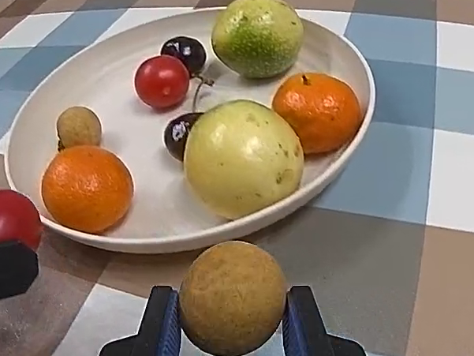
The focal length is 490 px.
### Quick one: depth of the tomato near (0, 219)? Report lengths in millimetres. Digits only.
143

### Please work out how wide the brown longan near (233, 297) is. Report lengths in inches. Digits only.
1.0

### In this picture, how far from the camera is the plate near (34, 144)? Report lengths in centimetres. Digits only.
26.8

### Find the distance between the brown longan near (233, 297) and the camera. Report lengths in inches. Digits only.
4.4

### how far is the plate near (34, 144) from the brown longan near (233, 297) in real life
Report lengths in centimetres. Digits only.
20.1

